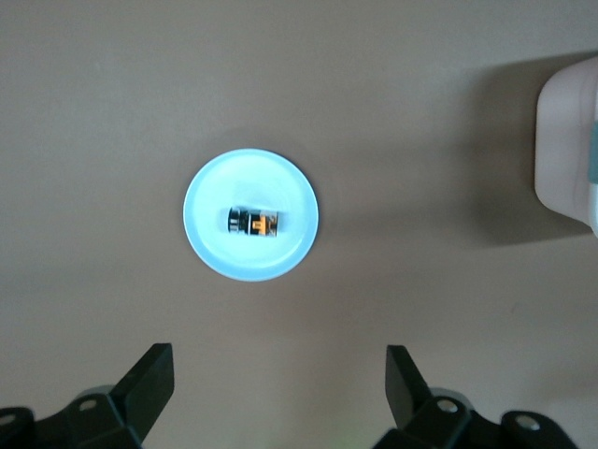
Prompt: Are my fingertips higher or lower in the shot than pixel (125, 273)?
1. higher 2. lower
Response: 2.

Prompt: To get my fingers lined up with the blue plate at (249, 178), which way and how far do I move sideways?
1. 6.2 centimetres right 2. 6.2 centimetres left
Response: 2.

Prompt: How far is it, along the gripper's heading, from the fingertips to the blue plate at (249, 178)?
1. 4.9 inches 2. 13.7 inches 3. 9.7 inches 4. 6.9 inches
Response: 2.

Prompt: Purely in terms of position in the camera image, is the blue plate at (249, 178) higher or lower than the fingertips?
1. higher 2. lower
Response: 1.

